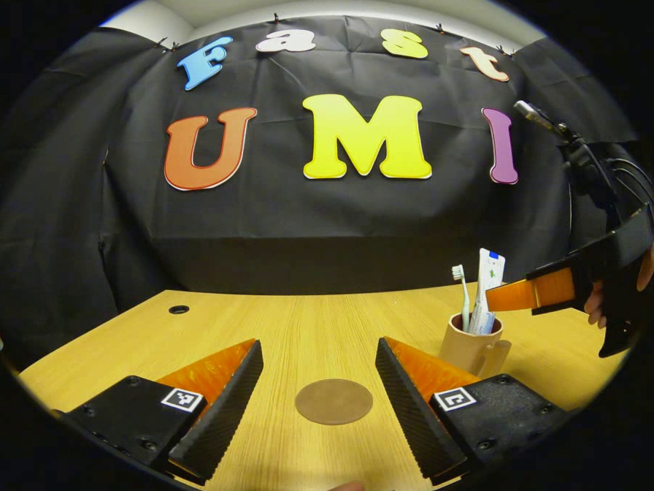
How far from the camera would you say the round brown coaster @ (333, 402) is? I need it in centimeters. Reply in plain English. The depth of the round brown coaster @ (333, 402) is 21.5 centimeters.
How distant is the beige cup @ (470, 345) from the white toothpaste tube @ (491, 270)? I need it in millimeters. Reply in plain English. The distance from the white toothpaste tube @ (491, 270) to the beige cup @ (470, 345) is 111 millimeters.
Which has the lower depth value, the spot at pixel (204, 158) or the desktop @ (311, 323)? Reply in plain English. Between the desktop @ (311, 323) and the spot at pixel (204, 158), the nearer to the camera turns out to be the desktop @ (311, 323).
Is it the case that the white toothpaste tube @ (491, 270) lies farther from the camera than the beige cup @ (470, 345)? Yes
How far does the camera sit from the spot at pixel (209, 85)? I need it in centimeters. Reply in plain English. The z-distance from the camera to the spot at pixel (209, 85) is 52.1 centimeters.
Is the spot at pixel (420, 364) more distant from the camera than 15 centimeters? No
